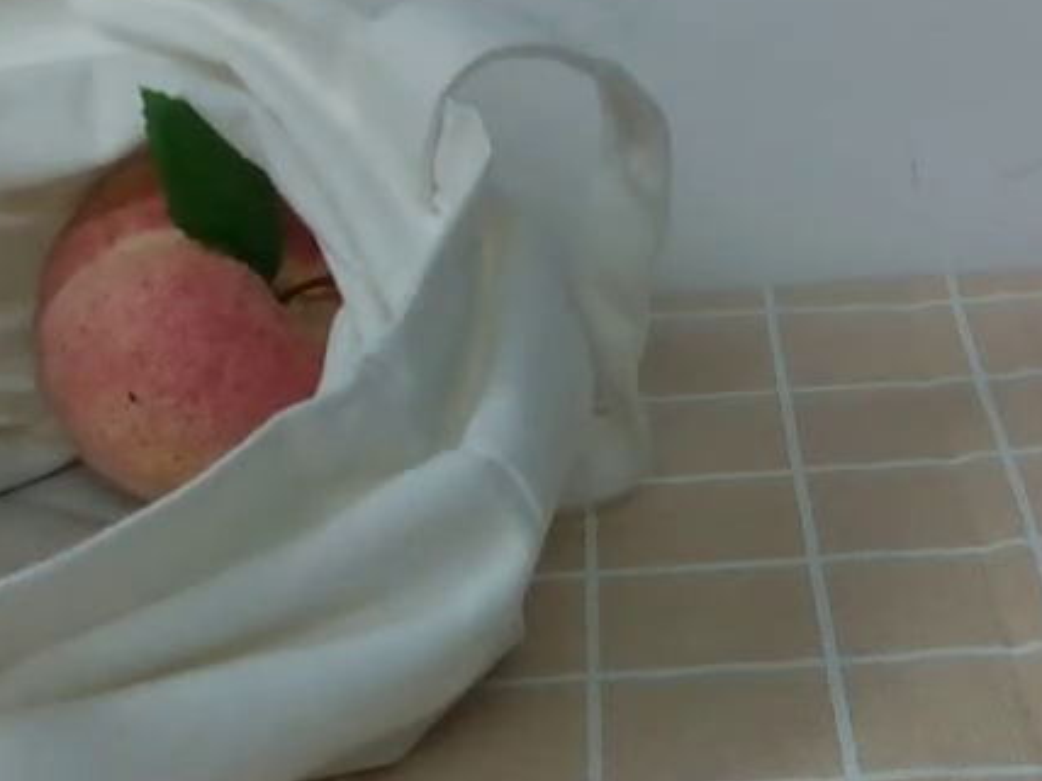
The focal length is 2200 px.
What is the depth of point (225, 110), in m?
0.458
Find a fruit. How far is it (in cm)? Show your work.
Pixel: (186, 276)
Edge pixels: (64, 427), (276, 193)
Size in pixels = √((276 − 64)² + (427 − 193)²) = 316 px
Physical size ≈ 7.0 cm
Distance = focal length × physical size ÷ size in pixels = 2200 × 7.0 ÷ 316 = 48.7 cm
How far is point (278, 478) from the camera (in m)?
0.367
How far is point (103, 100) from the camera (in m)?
0.466
